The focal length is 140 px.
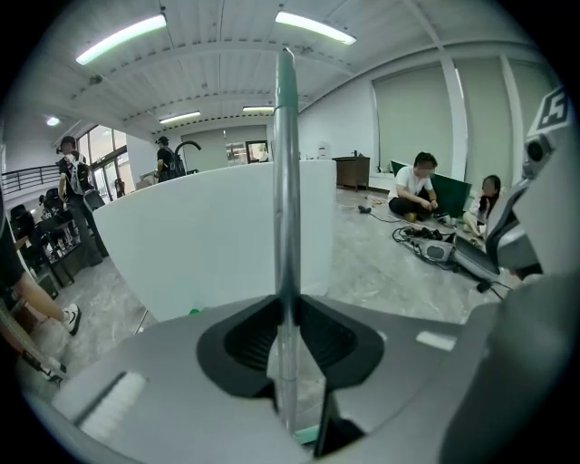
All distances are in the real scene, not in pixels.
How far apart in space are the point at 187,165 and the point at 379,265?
6.334m

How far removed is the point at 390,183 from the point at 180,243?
10.816ft

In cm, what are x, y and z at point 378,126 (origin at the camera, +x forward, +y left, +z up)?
(218.5, -191.1, 228.5)

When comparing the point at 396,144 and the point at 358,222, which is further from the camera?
the point at 396,144

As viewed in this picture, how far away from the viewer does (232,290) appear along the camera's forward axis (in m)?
0.386

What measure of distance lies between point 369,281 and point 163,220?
2.809 feet

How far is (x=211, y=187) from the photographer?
27.2cm

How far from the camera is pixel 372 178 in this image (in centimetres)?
271.2

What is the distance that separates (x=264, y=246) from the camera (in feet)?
1.230

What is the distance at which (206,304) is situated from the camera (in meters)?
0.367

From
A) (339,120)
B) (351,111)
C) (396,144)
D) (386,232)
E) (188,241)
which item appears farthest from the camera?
(339,120)

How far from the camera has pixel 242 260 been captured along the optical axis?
1.193 feet

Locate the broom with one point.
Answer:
(287,182)

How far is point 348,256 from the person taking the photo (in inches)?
33.37

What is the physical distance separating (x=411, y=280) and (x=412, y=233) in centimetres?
45.9

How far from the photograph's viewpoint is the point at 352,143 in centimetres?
286.1

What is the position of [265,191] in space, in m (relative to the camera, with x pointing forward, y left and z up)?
(0.322, 0.056, 0.100)

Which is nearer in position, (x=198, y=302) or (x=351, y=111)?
(x=198, y=302)
